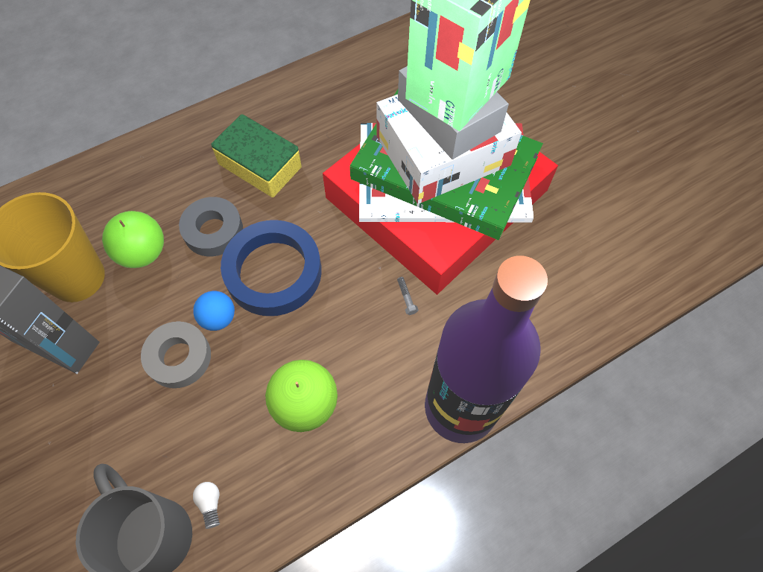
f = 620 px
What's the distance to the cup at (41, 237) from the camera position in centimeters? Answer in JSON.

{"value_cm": 67.0}

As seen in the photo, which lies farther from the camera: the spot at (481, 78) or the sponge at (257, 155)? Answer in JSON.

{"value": "sponge at (257, 155)"}

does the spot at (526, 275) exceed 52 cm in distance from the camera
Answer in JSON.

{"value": false}

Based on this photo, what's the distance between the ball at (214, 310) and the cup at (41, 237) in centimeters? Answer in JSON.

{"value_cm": 21.1}

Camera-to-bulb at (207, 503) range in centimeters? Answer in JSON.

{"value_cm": 57.9}

